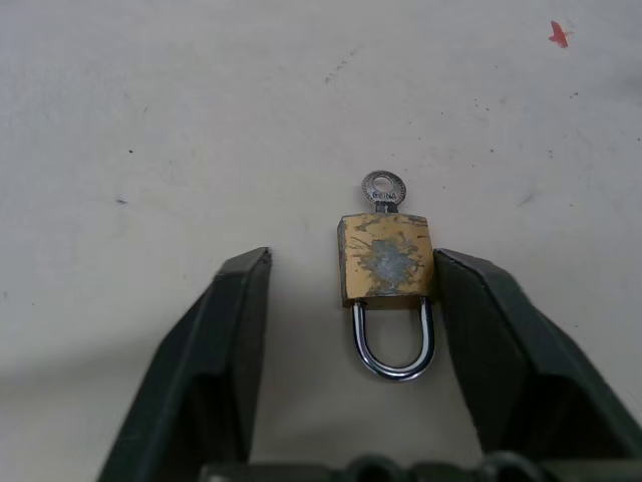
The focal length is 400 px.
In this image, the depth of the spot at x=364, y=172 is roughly 115 mm.
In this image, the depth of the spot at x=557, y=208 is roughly 114 mm.
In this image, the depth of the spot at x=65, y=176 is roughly 106 mm.
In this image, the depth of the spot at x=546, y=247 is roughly 108 mm.
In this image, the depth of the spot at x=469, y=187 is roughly 116 mm.
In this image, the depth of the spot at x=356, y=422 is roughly 83 mm.
